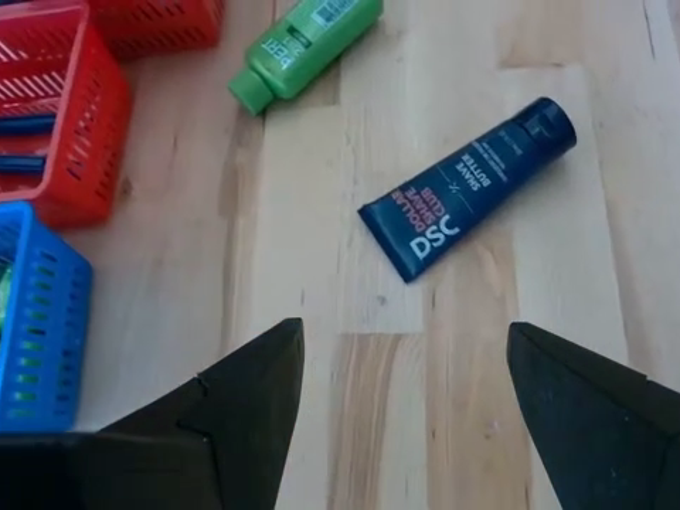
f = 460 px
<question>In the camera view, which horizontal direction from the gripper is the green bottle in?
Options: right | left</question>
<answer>left</answer>
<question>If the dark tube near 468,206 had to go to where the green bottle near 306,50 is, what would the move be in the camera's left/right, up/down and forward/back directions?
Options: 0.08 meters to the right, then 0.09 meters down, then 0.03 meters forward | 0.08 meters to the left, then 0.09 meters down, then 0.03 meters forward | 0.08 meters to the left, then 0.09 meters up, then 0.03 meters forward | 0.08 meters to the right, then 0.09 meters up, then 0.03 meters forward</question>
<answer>0.08 meters to the left, then 0.09 meters up, then 0.03 meters forward</answer>
